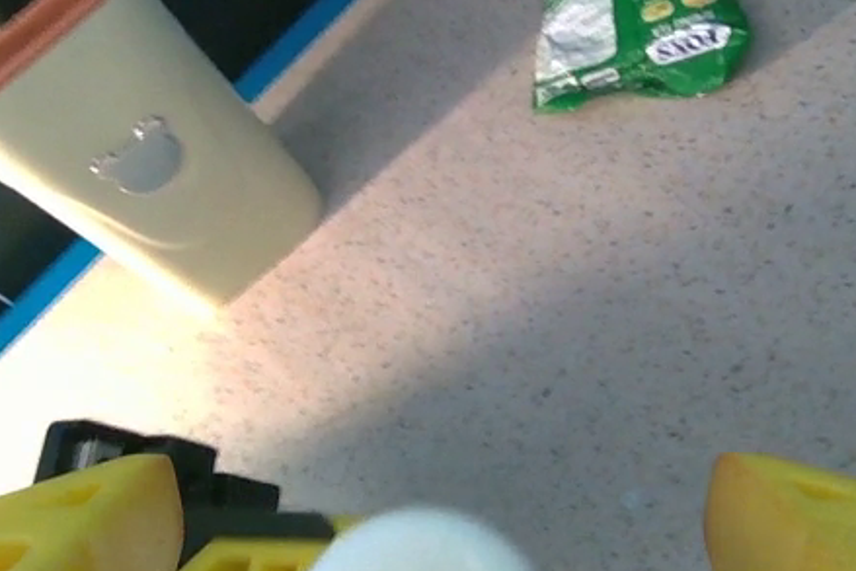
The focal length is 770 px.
Operator: Tallying items from right to left across the image, does the knife block seen at 125,152 get tallied before the green packet seen at 646,26?
A: yes B: no
Robot: B
Operator: If objects in the photo were listed from top to bottom, which of the knife block seen at 125,152 or the green packet seen at 646,26 would come later?
A: the knife block B: the green packet
Robot: A
Operator: If a spotlight sweeping sideways lit the green packet seen at 646,26 first and then the knife block seen at 125,152, which way was it moving, left or right?
A: left B: right
Robot: A
Operator: With a gradient filter shading the upper part of the frame, which of the green packet seen at 646,26 or the knife block seen at 125,152 receives heavier shading?
A: the green packet B: the knife block
Robot: A
